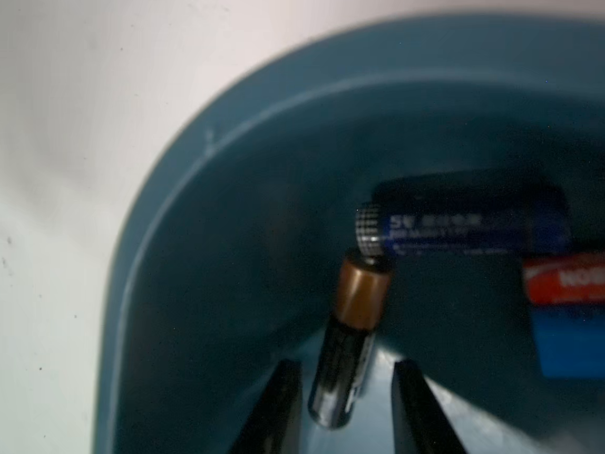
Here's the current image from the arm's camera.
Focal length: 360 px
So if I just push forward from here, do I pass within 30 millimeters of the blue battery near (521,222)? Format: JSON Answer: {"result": false}
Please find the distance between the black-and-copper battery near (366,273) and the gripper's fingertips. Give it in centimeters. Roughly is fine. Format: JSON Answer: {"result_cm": 3}
